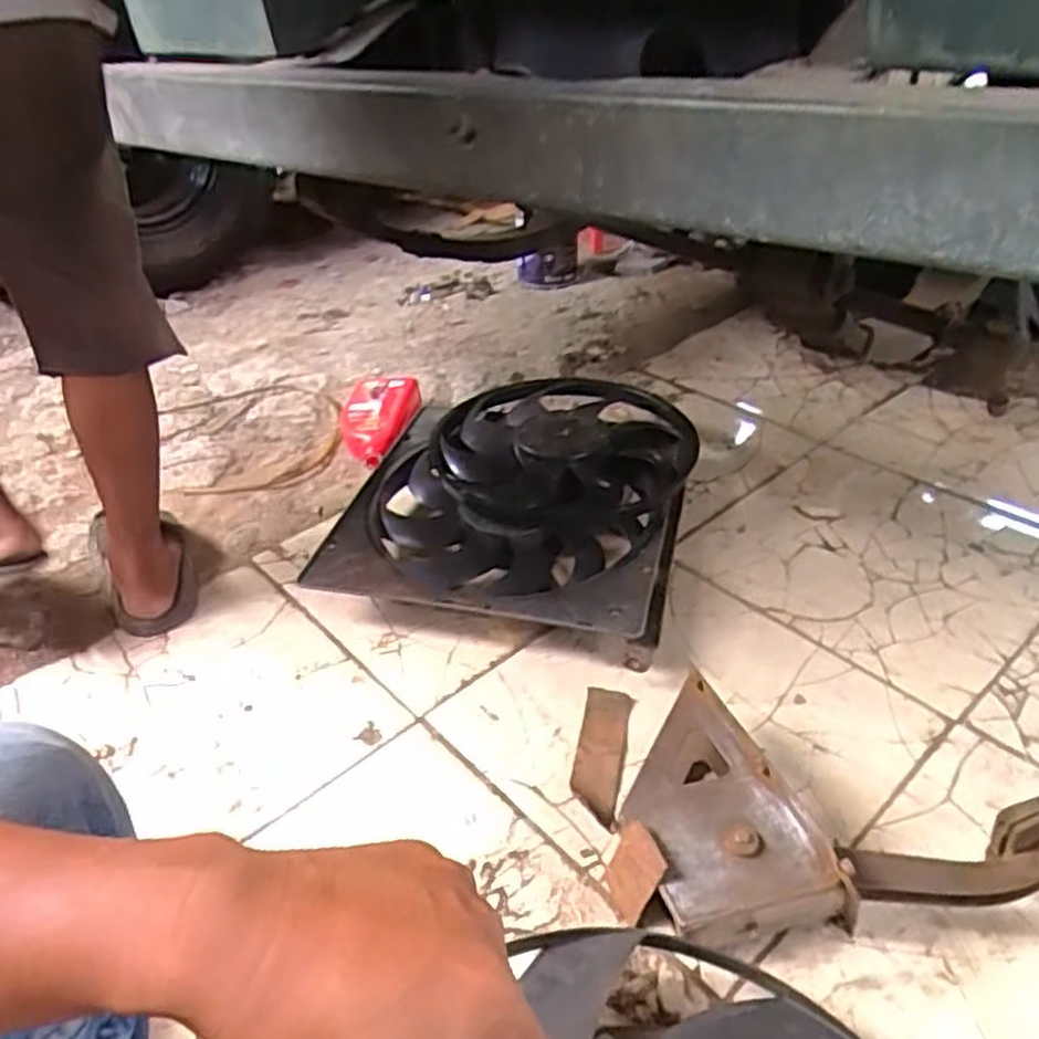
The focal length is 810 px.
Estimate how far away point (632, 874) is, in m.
0.70
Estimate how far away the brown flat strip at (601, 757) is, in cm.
84.6
